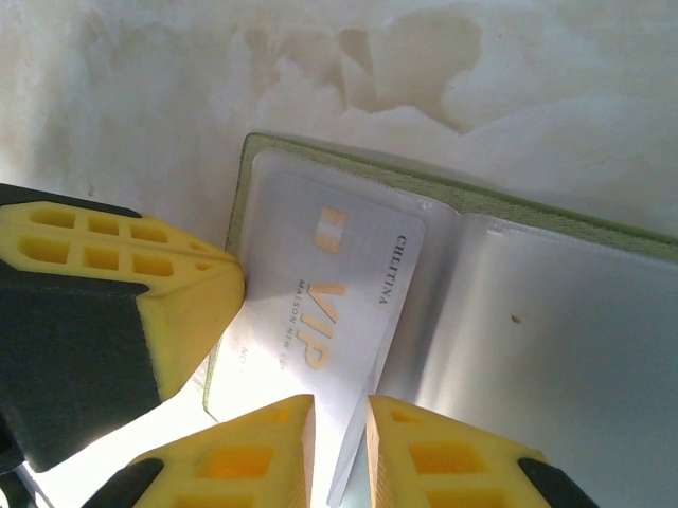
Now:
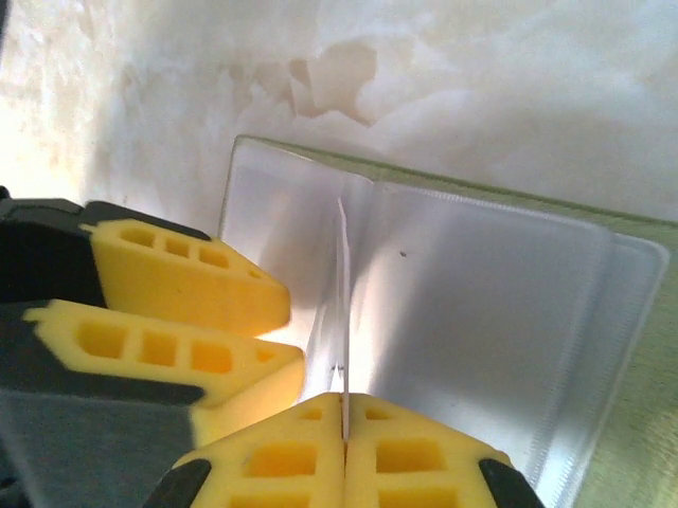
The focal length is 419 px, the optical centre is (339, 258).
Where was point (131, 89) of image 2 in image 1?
[98, 47]
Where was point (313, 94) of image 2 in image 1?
[375, 80]
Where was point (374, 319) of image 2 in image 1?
[453, 386]
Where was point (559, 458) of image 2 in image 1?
out of view
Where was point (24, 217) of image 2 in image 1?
out of view
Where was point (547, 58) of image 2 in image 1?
out of view
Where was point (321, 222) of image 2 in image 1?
[380, 254]
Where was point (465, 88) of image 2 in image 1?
[624, 95]
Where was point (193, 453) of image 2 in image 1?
on the gripper
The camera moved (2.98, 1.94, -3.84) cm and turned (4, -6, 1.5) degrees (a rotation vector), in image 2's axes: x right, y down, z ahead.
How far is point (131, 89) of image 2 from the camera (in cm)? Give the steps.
Match in image 1: (98, 47)
Lens distortion: small
Corrected for the turn = (98, 47) rotated by (-4, 6, -1.5) degrees = (155, 97)
Disparity in x = 155 - 131 = 24 px
Pixels from centre = 155 - 339 = -184 px
Depth = (focal length × move right - pixels from centre × move ahead) / disparity = (419 × 2.98 - (-184) × (-3.84)) / 24 = (1248.62 - 706.56) / 24 = 542.06 / 24 = 22.6 cm
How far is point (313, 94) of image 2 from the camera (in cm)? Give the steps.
Match in image 1: (375, 80)
Lens distortion: small
Corrected for the turn = (375, 80) rotated by (-4, 6, -1.5) degrees = (414, 110)
Disparity in x = 414 - 313 = 101 px
Pixels from centre = 414 - 339 = 75 px
Depth = (focal length × move right - pixels from centre × move ahead) / disparity = (419 × 2.98 - 75 × (-3.84)) / 101 = (1248.62 - (-288)) / 101 = 1536.62 / 101 = 15.2 cm
